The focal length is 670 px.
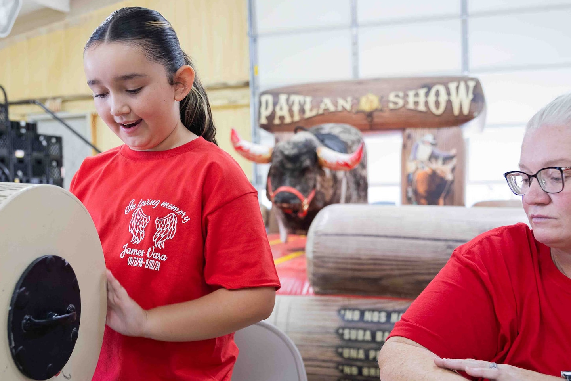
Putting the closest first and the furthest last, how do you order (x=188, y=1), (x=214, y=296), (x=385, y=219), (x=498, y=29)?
(x=214, y=296) → (x=385, y=219) → (x=498, y=29) → (x=188, y=1)

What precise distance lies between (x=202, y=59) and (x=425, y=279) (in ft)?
30.2

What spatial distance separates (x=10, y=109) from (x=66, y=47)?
1.69 meters

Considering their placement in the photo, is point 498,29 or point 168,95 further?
point 498,29

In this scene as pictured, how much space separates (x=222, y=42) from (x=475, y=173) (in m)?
4.50

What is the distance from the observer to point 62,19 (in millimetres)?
11699

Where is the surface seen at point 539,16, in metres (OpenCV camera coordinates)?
(3.29, -2.25, 9.11)

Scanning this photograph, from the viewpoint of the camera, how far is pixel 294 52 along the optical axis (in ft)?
33.2

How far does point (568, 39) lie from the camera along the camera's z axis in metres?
9.03

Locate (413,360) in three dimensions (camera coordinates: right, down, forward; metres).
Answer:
(0.20, 0.27, 1.04)

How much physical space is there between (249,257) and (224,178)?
151 mm

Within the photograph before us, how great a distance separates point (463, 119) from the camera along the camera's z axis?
6747 mm

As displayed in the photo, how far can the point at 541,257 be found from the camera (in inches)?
49.0

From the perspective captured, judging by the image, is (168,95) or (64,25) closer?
(168,95)

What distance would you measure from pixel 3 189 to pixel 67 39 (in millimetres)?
11735

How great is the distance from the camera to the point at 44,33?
11.7m

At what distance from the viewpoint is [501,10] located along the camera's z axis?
9224 mm

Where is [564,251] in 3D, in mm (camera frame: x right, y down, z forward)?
(495, 111, 1218)

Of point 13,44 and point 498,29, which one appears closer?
point 498,29

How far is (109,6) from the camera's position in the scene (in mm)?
11551

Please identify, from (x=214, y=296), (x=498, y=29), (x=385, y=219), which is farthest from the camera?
(x=498, y=29)

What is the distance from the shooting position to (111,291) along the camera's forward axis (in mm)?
935

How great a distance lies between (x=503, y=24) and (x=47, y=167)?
633 cm
